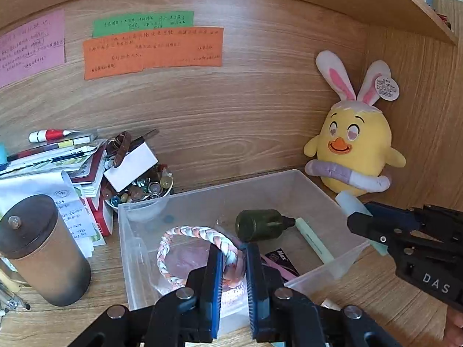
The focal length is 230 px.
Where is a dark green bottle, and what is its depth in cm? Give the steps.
Pixel: (254, 225)
Opposite edges: (265, 209), (266, 239)
Size in pixels = √((266 − 265)² + (239 − 209)²) = 30 px
Actual size ≈ 3.9 cm
Distance from the camera = focal length × actual size / size in pixels = 230 × 3.9 / 30 = 29.9 cm
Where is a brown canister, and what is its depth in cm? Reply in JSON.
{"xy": [63, 273], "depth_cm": 17.9}
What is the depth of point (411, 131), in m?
0.318
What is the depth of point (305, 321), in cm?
6.1
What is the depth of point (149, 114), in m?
0.314
